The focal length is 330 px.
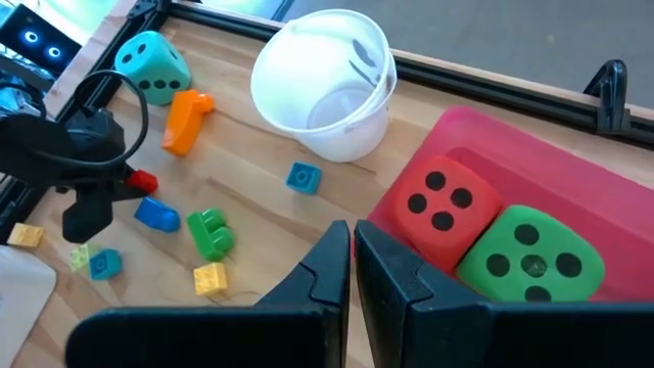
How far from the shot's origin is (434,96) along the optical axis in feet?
1.33

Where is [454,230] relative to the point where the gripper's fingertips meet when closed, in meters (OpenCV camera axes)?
(0.095, 0.021, 0.163)

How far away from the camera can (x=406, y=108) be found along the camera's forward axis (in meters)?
0.41

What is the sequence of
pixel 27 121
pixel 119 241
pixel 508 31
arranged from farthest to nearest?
pixel 508 31
pixel 119 241
pixel 27 121

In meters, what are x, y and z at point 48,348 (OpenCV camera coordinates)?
(-0.389, 0.233, 0.464)

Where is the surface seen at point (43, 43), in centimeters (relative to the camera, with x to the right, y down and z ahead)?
(-141.3, -69.5, 165.4)

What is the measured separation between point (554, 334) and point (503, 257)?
0.819ft

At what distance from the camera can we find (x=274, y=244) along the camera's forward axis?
16.14 inches

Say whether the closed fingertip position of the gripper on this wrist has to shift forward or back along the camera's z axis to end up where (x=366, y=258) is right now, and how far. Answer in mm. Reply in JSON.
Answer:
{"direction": "back", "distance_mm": 22}

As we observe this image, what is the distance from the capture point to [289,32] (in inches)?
14.43

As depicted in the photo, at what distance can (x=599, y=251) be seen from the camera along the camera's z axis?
0.30m

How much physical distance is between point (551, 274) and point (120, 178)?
0.48 meters

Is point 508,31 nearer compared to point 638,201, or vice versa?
point 638,201

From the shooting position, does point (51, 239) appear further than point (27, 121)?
Yes

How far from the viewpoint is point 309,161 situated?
43.3 centimetres

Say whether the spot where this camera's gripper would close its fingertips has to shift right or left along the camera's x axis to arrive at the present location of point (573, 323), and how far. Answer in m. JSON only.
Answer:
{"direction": "right", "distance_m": 0.016}

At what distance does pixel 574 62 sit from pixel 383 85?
130.1cm

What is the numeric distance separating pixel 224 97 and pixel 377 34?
28.5 cm

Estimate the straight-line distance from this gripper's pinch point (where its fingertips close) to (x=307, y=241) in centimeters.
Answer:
29.5

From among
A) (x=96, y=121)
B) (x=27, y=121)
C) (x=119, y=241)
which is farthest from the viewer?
(x=119, y=241)

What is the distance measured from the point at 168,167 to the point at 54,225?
229 mm

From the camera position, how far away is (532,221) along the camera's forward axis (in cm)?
25.8

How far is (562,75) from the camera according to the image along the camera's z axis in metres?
1.20

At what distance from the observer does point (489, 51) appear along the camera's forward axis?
4.387 feet

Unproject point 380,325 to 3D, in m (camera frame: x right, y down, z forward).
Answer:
(0.013, 0.034, 0.078)

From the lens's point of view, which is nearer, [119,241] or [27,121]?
[27,121]

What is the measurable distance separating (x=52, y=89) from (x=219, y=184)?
0.50 meters
